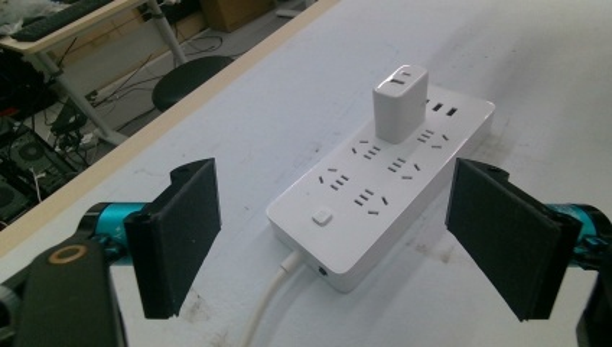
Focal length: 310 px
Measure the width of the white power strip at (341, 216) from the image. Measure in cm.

8.9 cm wide.

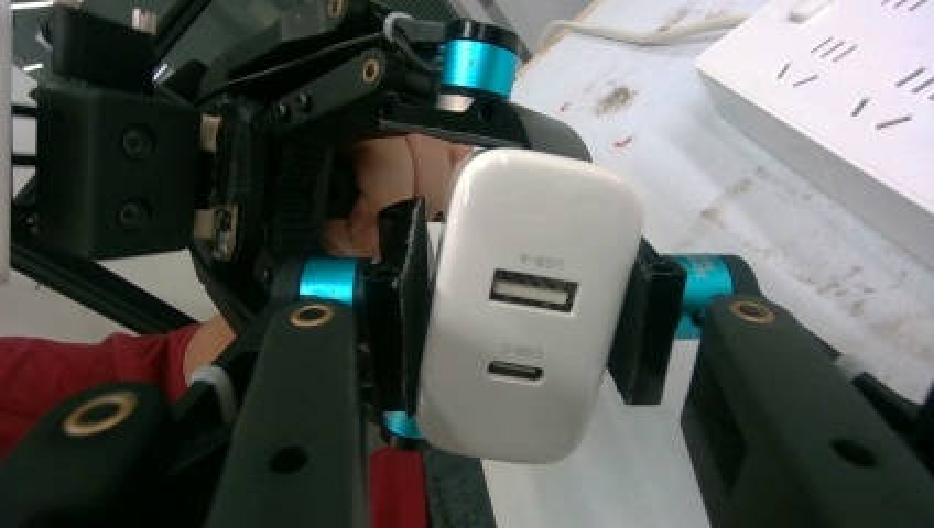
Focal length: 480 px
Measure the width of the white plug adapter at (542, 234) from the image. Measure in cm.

3.4 cm wide.

